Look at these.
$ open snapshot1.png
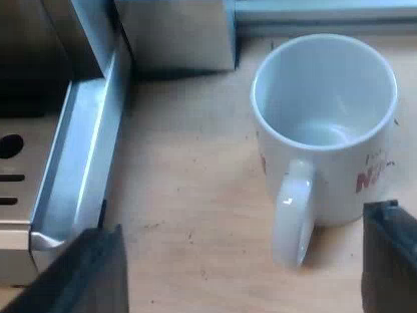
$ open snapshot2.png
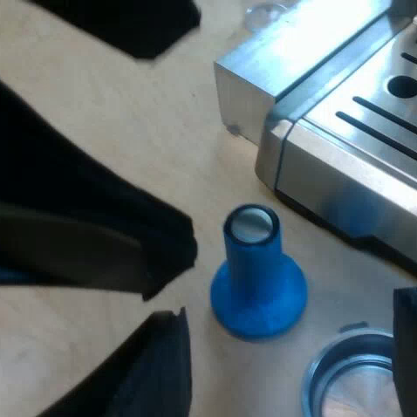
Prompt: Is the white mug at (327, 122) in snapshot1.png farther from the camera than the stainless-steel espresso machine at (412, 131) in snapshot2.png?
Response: yes

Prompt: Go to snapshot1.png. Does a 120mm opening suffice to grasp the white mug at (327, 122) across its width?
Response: yes

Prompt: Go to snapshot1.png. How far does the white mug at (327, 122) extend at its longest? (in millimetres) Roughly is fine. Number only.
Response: 121

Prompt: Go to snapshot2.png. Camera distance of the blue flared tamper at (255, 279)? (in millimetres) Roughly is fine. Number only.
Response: 241

